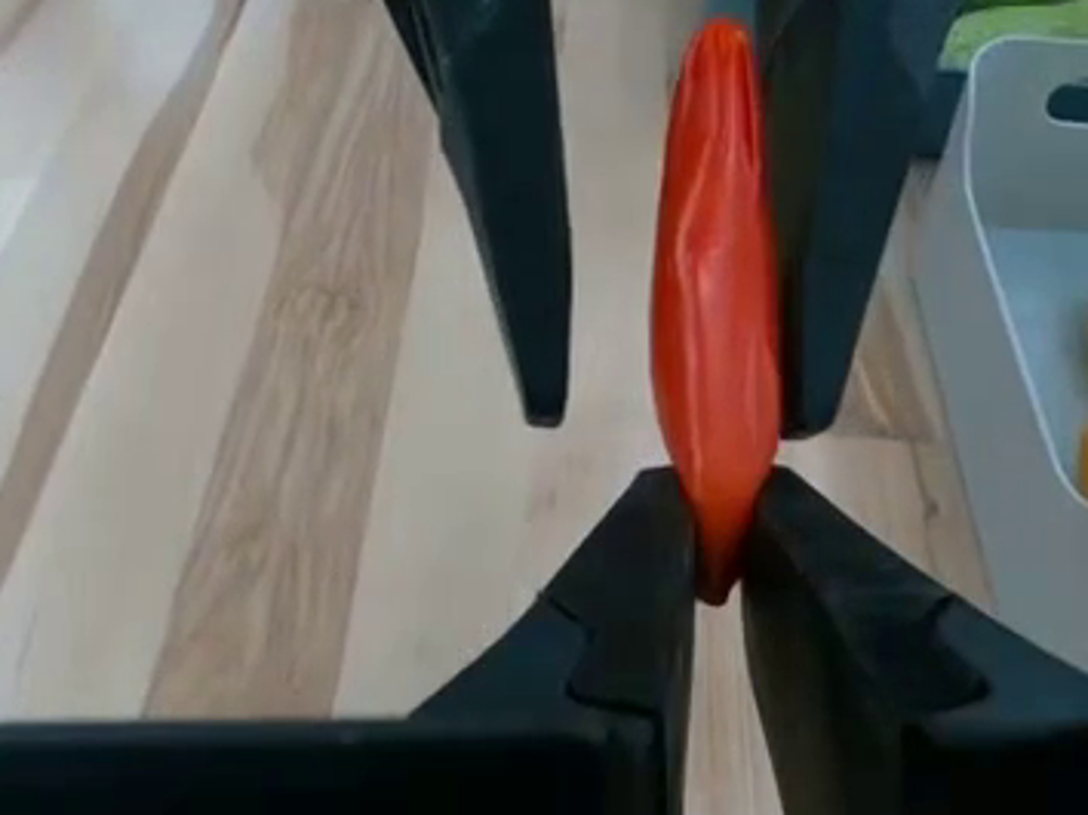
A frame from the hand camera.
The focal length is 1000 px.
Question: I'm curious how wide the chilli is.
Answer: The chilli is approximately 13 mm in width.

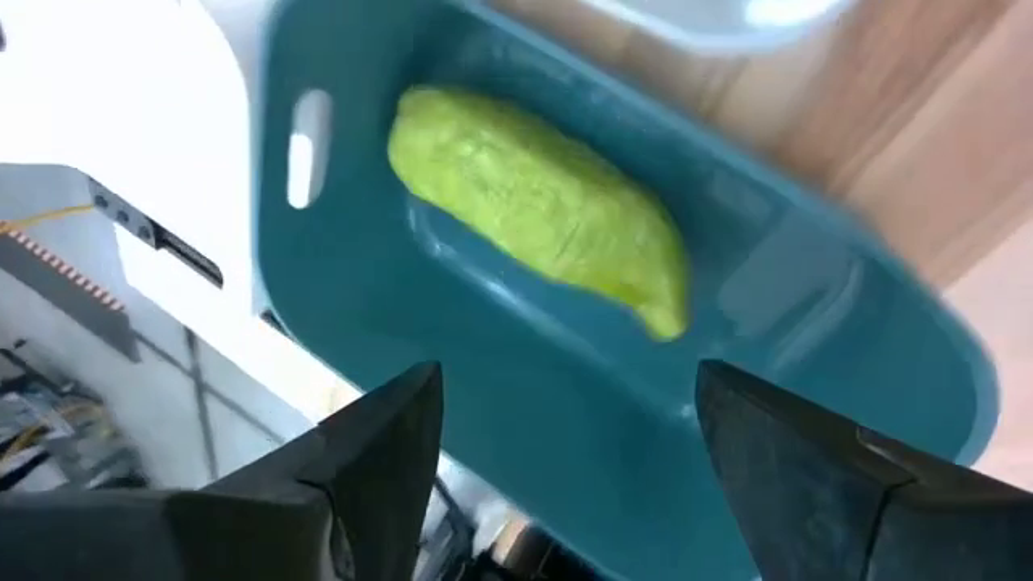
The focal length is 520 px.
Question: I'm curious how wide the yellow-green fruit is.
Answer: The yellow-green fruit is approximately 44 mm in width.

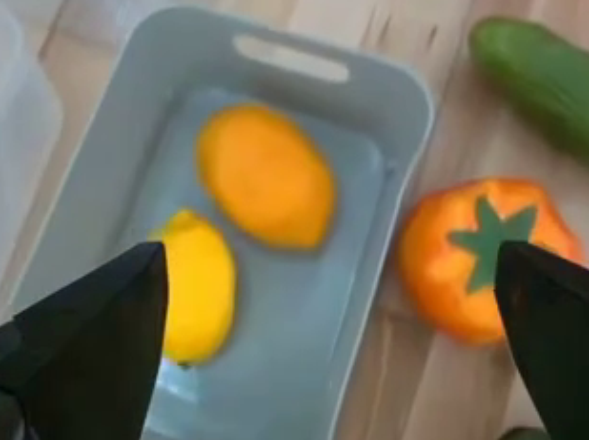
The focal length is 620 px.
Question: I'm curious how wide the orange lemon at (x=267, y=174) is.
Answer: The orange lemon at (x=267, y=174) is approximately 53 mm in width.

